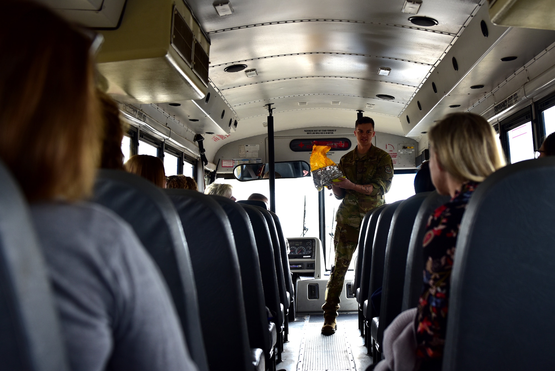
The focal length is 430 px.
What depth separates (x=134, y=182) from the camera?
93cm

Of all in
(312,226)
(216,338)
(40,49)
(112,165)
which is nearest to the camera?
(40,49)

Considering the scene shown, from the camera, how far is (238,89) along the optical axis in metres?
5.98

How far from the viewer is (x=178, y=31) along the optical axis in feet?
10.8

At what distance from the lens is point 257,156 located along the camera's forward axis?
870 centimetres

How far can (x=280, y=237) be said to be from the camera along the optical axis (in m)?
3.61

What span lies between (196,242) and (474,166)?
94cm

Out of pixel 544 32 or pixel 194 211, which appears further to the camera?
pixel 544 32

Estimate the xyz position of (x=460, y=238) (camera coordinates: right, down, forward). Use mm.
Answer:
(466, 134, 1084)

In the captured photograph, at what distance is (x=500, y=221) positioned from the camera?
105 cm

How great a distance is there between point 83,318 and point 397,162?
832 cm

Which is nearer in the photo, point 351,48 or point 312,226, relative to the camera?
point 351,48

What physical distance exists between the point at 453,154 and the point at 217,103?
4.96 metres

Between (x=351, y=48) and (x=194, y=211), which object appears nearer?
(x=194, y=211)

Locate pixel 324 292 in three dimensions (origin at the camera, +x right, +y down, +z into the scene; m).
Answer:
(0.62, 1.41, 5.62)

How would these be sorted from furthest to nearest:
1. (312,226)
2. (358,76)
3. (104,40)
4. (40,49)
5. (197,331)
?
(312,226), (358,76), (104,40), (197,331), (40,49)

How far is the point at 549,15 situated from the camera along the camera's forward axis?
2543 mm

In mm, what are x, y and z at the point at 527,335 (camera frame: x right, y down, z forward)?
(642, 384, 1096)

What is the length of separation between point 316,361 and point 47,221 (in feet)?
10.8

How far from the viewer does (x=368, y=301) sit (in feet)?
8.77

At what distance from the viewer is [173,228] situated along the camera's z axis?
0.97 meters

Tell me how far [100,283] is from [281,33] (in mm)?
4097

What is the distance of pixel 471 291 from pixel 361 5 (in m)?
3.26
